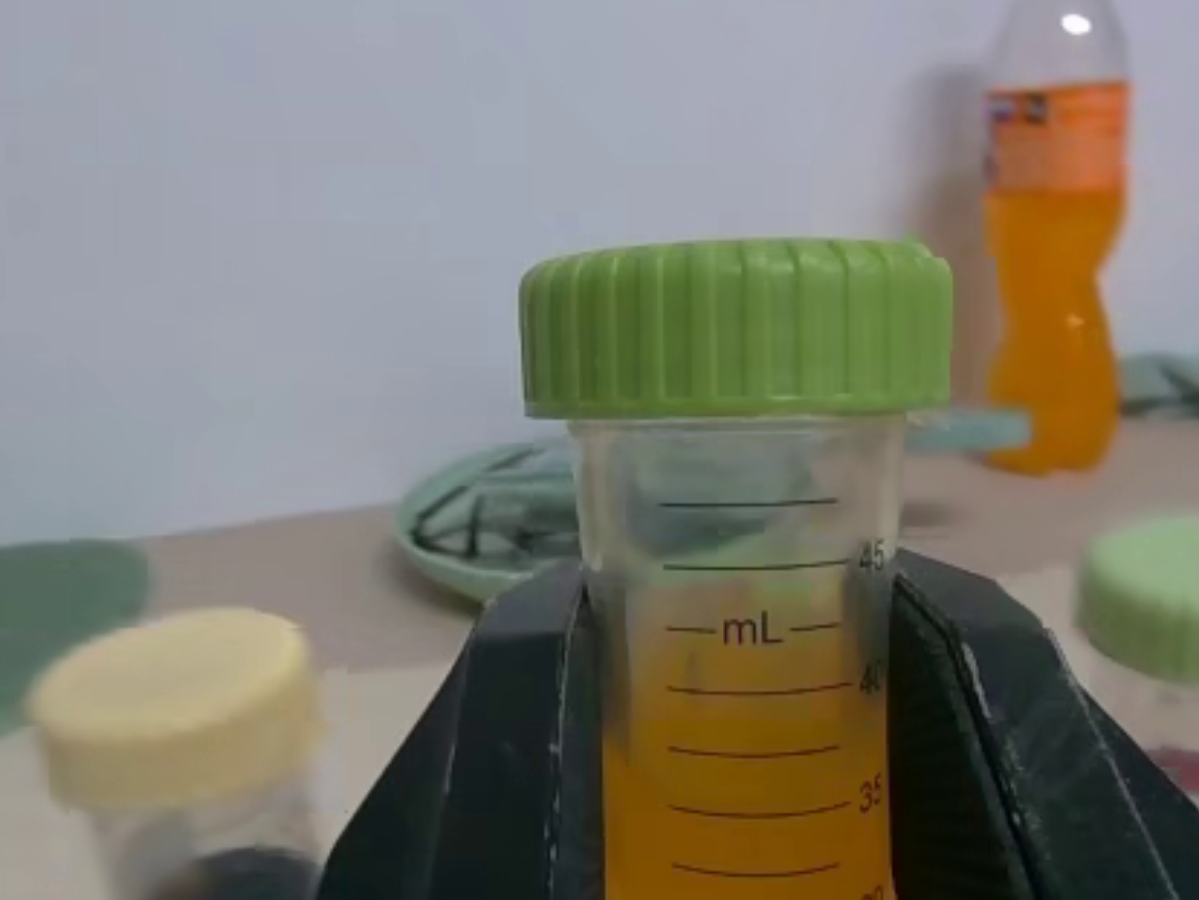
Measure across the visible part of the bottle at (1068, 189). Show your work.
True size ≈ 6.0 cm
Opposite edges: (989, 187), (1125, 191)
Apparent size = sqrt((1125 - 989)^2 + (191 - 187)^2) = 136 px
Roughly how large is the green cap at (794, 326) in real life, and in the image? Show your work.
True size ≈ 3.3 cm
Opposite edges: (522, 333), (950, 323)
Apparent size = sqrt((950 - 522)^2 + (333 - 323)^2) = 428 px
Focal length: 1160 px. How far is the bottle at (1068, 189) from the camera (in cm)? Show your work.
Depth = focal length * true size / apparent size = 1160 * 6.0 / 136 = 51.2 cm
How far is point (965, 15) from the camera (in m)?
0.567
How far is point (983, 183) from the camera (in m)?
0.590
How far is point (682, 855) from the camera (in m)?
0.092
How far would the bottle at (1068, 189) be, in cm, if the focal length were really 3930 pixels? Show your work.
Depth = focal length * true size / apparent size = 3930 * 6.0 / 136 = 173.4 cm
